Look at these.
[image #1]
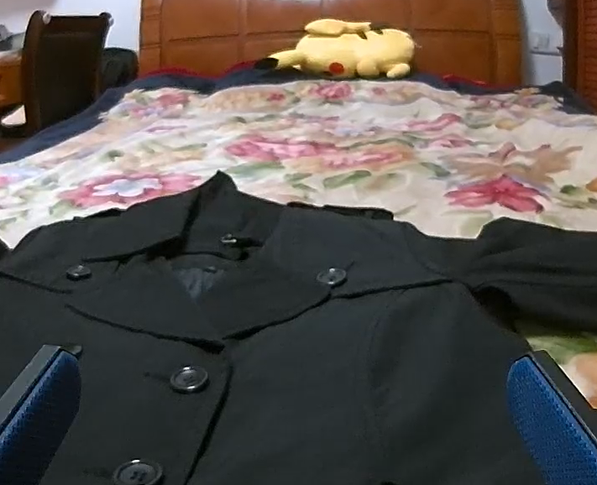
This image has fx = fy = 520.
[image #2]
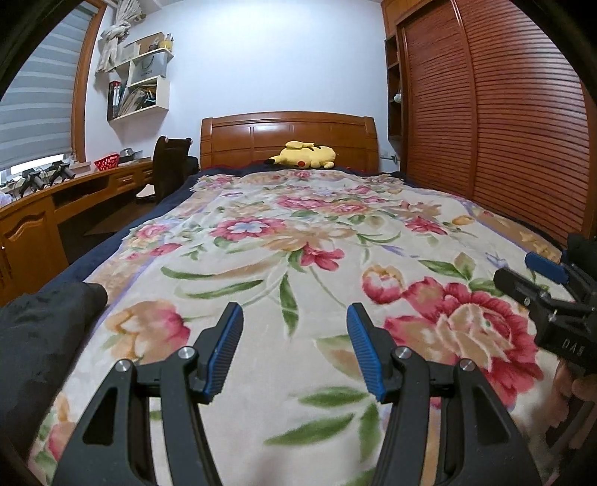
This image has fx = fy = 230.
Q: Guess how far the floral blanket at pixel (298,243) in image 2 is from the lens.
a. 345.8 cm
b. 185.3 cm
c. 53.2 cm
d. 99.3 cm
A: c
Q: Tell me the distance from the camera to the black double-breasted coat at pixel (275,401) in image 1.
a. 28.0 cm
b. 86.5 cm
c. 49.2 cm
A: a
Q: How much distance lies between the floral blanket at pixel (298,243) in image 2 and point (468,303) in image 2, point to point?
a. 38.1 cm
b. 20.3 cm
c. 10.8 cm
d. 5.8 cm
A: a
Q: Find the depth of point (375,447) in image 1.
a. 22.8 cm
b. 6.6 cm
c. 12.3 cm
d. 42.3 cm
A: a
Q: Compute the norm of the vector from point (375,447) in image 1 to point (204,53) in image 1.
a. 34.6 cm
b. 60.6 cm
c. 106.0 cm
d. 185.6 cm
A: d
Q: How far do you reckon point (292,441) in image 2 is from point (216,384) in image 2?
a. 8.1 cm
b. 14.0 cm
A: b
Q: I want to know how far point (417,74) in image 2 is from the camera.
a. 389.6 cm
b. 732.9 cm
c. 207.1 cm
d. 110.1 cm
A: d
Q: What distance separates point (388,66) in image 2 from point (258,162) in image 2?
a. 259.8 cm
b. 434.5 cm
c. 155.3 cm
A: c
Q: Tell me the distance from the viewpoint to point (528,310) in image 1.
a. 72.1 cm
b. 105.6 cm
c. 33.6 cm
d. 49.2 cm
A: c
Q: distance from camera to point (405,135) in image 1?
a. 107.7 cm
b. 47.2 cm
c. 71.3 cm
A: a
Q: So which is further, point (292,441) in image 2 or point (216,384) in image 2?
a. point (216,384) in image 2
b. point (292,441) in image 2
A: b
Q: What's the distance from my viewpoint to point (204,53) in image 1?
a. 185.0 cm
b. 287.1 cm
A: a
